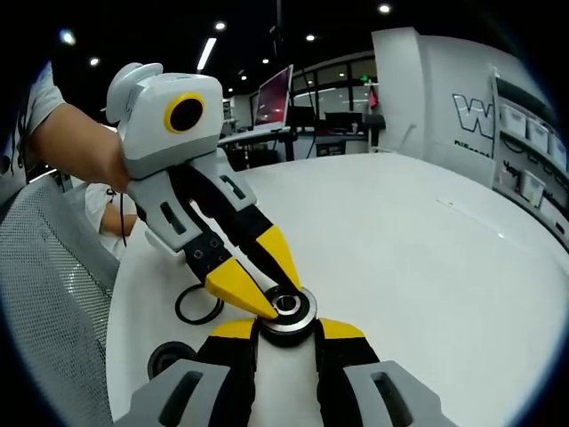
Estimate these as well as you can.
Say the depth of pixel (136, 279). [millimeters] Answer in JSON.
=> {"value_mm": 161}
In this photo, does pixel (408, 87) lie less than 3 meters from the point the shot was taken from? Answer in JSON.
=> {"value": true}
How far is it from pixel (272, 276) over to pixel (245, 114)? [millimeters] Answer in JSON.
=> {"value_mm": 5492}
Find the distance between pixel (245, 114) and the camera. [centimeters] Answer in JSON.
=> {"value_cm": 447.9}
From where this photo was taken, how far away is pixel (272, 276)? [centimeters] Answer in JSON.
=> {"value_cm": 13.4}
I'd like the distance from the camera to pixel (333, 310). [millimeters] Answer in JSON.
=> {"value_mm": 132}
